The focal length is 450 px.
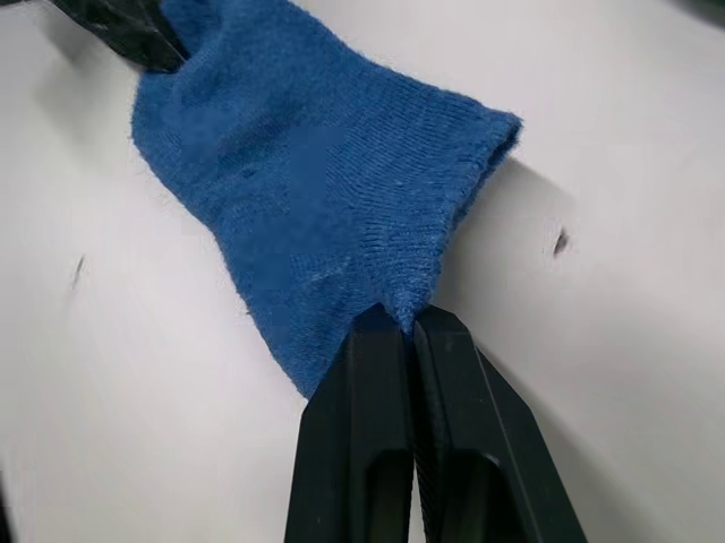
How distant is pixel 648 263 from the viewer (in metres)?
0.108

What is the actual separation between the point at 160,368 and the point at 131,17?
13.0cm

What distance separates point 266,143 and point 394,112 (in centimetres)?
4.4

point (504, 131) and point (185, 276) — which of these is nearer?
point (504, 131)

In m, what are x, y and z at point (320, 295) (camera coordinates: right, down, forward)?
(-0.011, 0.006, 0.113)

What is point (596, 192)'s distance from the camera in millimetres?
117

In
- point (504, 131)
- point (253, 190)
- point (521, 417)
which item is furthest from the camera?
point (253, 190)

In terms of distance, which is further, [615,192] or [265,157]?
[265,157]

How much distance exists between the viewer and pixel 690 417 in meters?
0.094

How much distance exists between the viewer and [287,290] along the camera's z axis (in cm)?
11.9

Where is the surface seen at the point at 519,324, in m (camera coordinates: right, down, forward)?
(0.039, 0.013, 0.108)

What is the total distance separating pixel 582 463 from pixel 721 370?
0.037 meters

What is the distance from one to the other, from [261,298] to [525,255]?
0.071 metres

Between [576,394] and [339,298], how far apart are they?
0.196ft

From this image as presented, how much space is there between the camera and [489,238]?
11.5 cm

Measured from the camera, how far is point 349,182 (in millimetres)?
122

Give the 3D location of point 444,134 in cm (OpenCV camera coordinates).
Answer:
(2.2, -3.6, 11.5)

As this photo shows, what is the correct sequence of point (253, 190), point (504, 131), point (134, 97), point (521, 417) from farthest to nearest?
point (134, 97) → point (253, 190) → point (504, 131) → point (521, 417)

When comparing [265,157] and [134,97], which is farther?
[134,97]

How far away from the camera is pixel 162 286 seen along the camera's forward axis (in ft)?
0.448

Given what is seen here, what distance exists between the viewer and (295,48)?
0.147 meters

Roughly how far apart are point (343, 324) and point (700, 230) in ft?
0.301

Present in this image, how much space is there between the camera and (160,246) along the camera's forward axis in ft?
0.470
